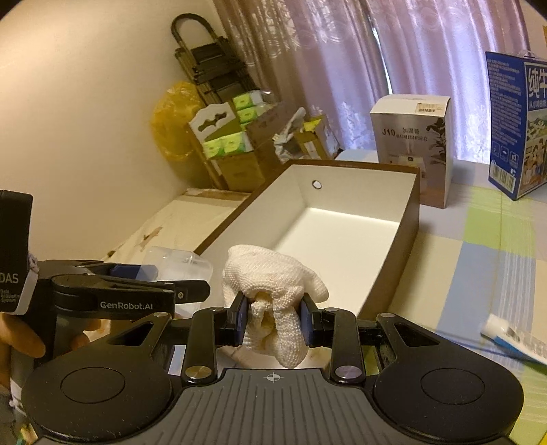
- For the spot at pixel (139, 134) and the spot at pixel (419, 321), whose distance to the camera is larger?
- The spot at pixel (139, 134).
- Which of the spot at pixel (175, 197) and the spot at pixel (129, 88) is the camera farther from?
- The spot at pixel (175, 197).
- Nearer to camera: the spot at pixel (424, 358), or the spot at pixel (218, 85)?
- The spot at pixel (424, 358).
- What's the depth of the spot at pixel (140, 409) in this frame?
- 4.0 centimetres.
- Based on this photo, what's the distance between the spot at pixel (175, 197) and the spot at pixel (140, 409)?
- 172.2 centimetres.
